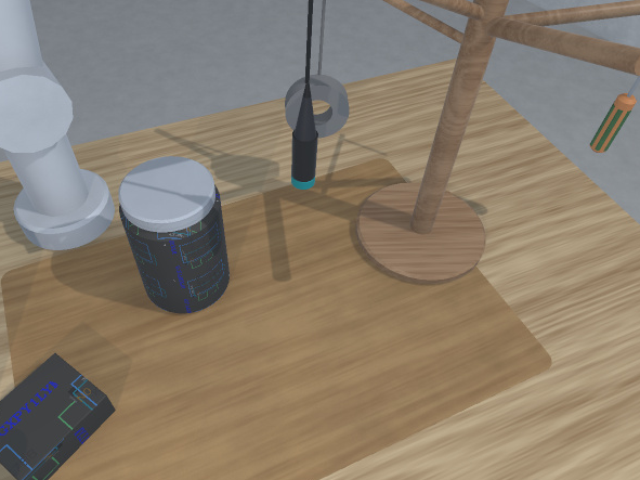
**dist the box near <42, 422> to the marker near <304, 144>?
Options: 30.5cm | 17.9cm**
30.5cm

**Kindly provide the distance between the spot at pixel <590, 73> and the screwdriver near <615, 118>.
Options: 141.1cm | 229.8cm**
229.8cm

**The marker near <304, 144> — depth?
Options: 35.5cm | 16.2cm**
35.5cm

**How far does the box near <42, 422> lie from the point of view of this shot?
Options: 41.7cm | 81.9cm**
41.7cm

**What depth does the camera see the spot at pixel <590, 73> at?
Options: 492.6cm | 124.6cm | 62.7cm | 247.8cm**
247.8cm

